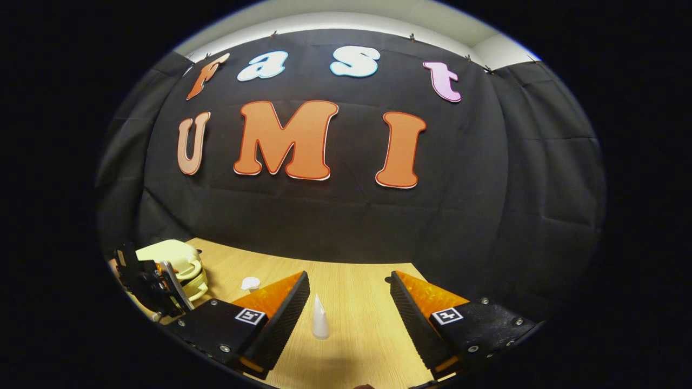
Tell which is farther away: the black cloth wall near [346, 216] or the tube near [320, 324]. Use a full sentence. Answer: Between the black cloth wall near [346, 216] and the tube near [320, 324], the greater distance from the camera belongs to the black cloth wall.
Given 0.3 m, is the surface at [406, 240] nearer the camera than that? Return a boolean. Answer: false
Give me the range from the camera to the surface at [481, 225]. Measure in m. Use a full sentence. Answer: Along the camera's viewing axis, the surface at [481, 225] is 0.638 m out.
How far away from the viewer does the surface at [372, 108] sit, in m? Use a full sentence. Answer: The scene depth at the surface at [372, 108] is 0.512 m.
